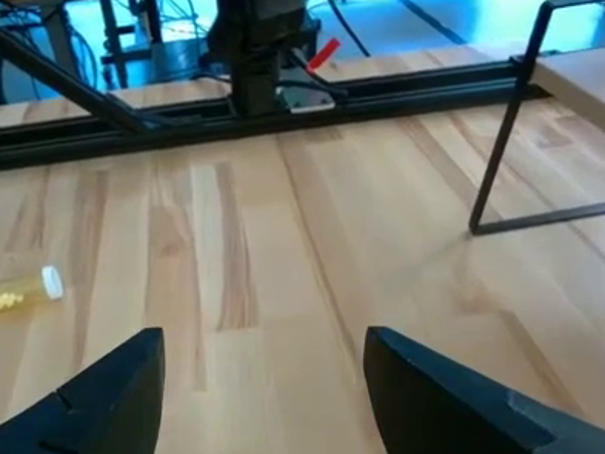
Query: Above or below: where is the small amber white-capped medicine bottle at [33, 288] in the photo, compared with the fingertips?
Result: above
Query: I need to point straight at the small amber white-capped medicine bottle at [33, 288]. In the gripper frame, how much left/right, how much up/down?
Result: 6.6 inches to the left, 3.9 inches down
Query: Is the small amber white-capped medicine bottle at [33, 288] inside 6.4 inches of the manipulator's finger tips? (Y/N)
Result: N
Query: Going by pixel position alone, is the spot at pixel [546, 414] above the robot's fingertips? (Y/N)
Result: N
